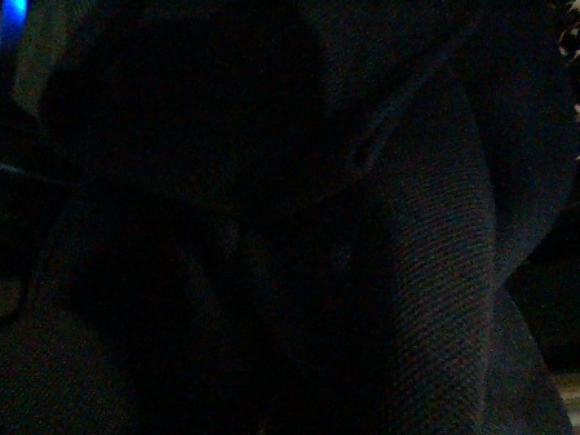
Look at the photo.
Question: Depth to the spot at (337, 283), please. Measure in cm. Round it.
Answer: About 7 centimeters.

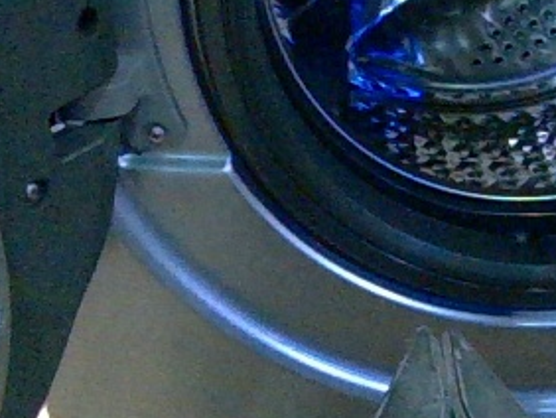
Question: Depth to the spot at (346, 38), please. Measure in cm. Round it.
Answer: About 85 centimeters.

